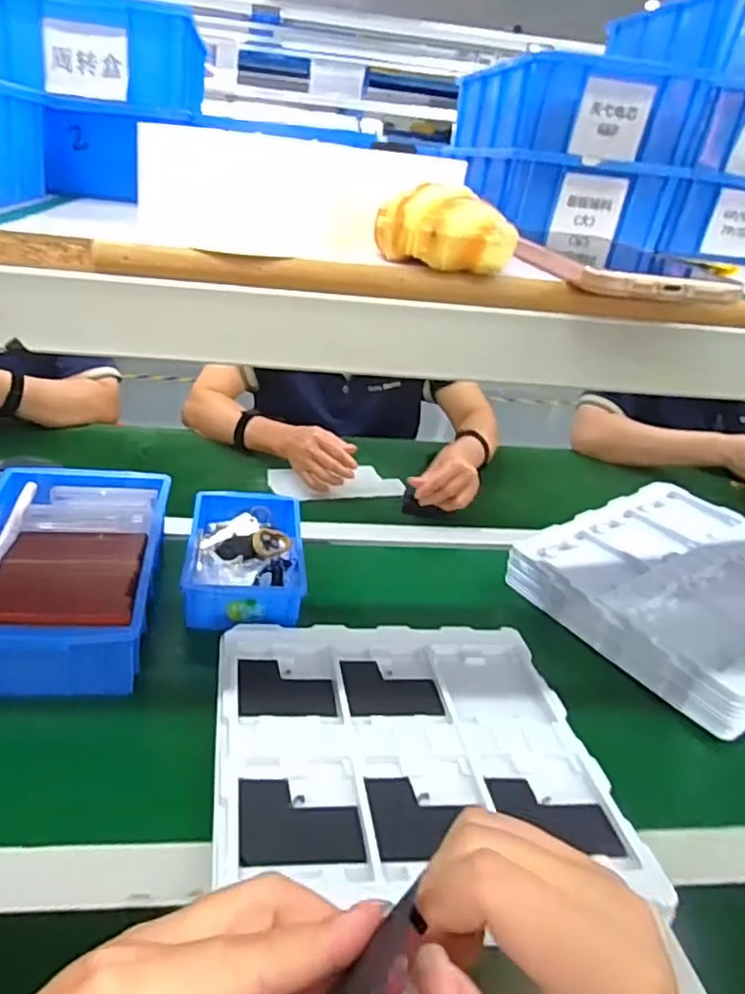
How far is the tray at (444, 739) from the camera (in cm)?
54.9
